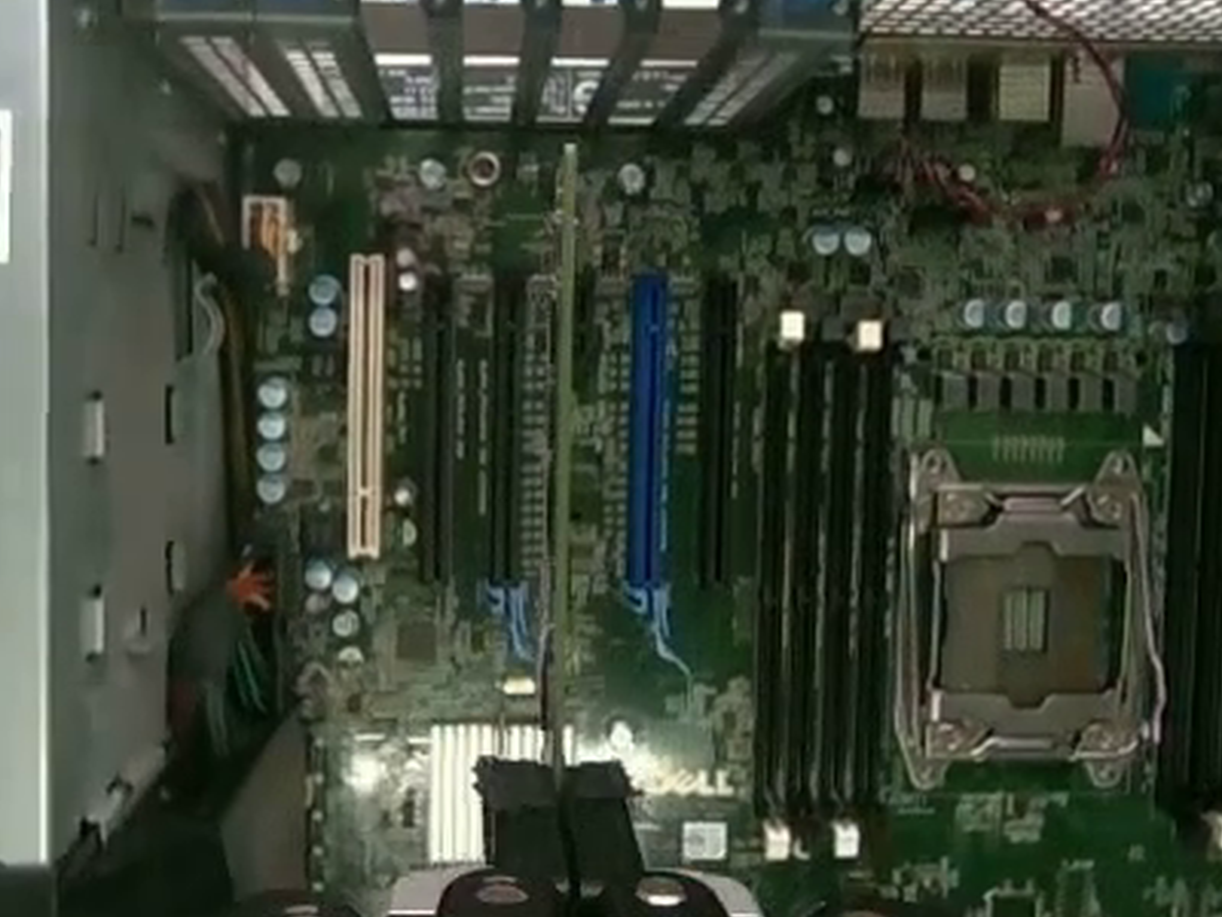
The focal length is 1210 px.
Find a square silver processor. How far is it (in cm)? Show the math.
Pixel: (1028, 655)
Opposite edges: (1026, 487), (1026, 759)
Size in pixels = 759 - 487 = 272 px
Actual size: about 8.2 cm
Depth = focal length * actual size / size in pixels = 1210 * 8.2 / 272 = 36.5 cm
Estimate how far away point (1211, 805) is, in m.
0.36
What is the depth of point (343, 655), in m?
0.36
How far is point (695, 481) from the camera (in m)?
0.36
